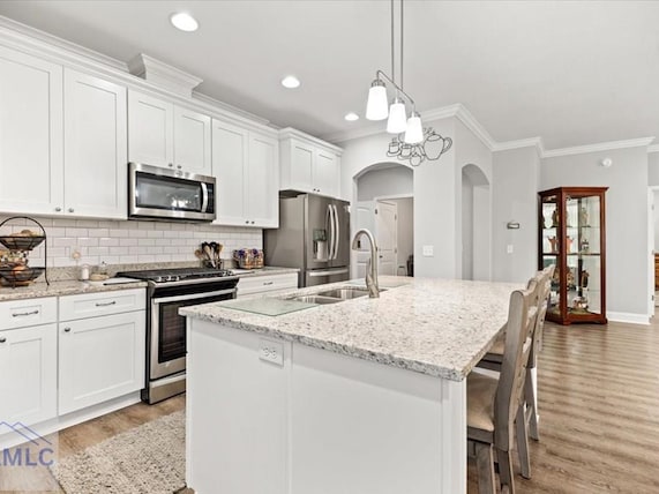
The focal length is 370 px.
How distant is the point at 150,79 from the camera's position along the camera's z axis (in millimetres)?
3046

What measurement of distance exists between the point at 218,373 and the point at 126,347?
4.78ft

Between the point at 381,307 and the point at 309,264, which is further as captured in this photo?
the point at 309,264

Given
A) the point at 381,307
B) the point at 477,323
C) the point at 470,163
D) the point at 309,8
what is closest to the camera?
the point at 477,323

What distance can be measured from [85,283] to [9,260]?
1.47 feet

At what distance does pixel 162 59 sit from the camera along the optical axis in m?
2.97

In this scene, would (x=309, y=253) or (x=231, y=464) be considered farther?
(x=309, y=253)

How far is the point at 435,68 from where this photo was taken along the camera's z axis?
10.3ft

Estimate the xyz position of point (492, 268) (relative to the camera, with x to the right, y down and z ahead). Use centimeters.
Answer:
(255, 33, 583)

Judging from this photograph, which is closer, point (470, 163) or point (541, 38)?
point (541, 38)

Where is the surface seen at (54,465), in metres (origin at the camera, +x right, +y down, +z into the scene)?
(-1.45, 1.15, 1.92)

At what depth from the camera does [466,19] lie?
2.45 meters

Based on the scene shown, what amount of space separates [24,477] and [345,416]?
6.03ft

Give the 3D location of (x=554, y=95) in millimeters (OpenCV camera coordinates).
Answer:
(2270, -1532, 3765)

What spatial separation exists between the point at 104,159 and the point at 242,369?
85.9 inches

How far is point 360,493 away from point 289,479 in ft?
0.98

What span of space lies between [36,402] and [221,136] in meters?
2.56

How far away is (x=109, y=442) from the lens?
2.15m

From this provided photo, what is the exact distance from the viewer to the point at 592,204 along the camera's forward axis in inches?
223

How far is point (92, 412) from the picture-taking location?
97.3 inches

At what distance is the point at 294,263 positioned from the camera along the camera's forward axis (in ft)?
13.8

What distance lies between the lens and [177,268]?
3.49m

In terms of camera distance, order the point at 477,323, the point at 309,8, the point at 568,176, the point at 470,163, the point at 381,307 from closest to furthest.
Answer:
the point at 477,323
the point at 381,307
the point at 309,8
the point at 470,163
the point at 568,176
